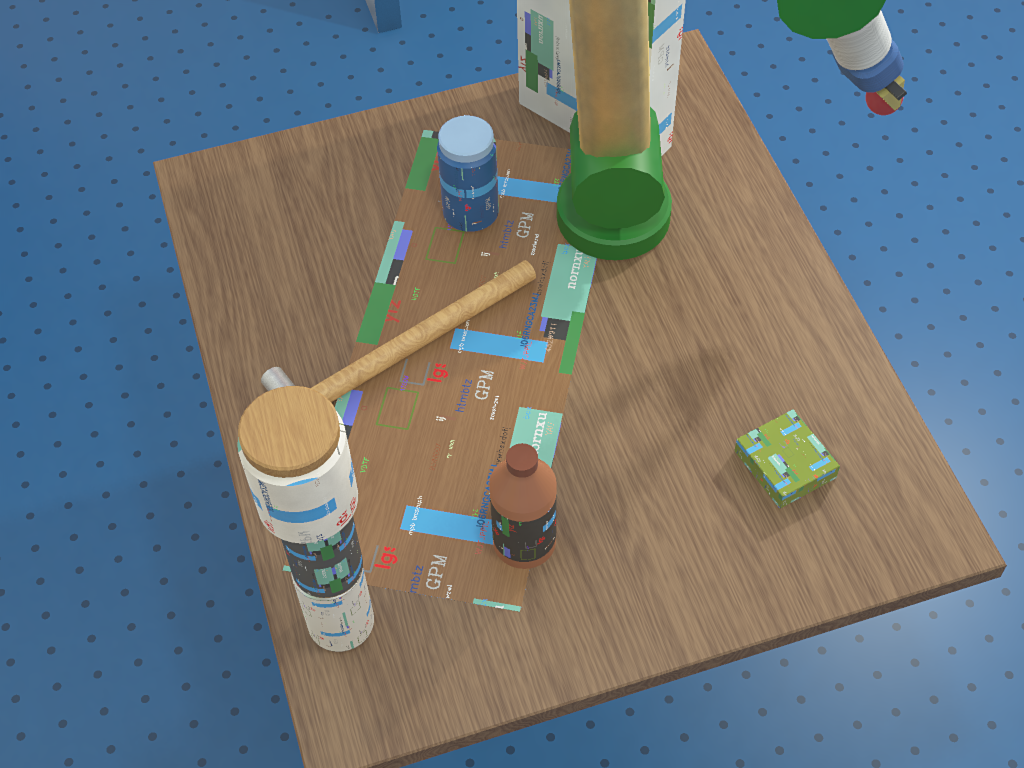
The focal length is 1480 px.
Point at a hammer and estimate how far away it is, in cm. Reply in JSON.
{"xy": [413, 335], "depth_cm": 163.9}
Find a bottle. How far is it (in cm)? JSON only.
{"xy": [523, 508], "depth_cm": 140.4}
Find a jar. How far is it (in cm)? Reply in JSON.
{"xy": [468, 173], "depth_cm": 166.3}
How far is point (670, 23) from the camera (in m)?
1.633
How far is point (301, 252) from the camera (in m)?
1.742
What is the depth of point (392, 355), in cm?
162.8
